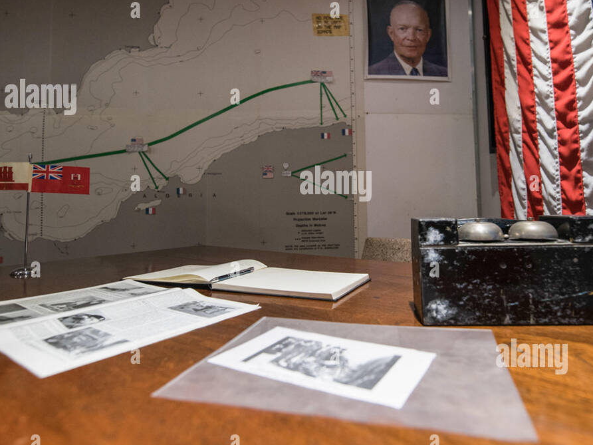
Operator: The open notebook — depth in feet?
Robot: 2.6ft from the camera.
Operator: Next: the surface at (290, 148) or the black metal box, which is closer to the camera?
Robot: The nearer one is the black metal box.
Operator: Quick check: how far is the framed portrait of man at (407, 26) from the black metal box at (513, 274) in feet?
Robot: 5.1ft or so.
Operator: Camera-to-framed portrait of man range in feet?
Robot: Estimated at 6.2ft.
